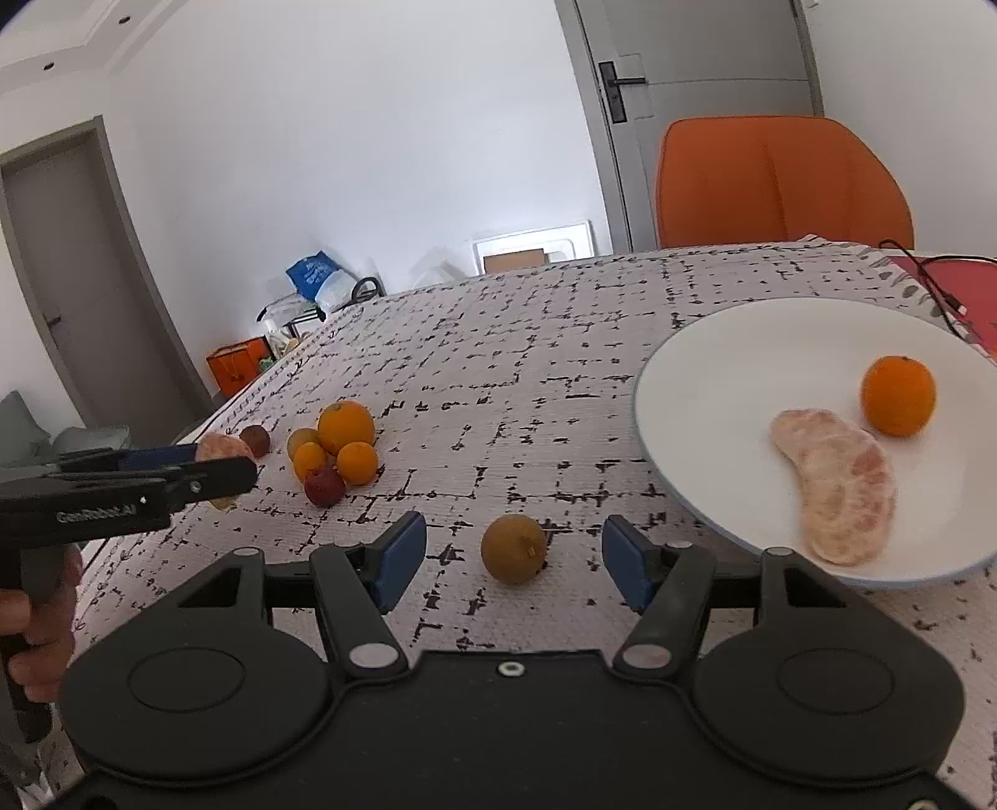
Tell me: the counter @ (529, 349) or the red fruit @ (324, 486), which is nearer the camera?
The red fruit.

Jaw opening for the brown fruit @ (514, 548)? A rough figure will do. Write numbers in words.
One inch.

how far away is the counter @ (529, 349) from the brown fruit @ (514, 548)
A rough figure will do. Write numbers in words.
Eight inches.

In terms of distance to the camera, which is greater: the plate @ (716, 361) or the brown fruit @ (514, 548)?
The plate.

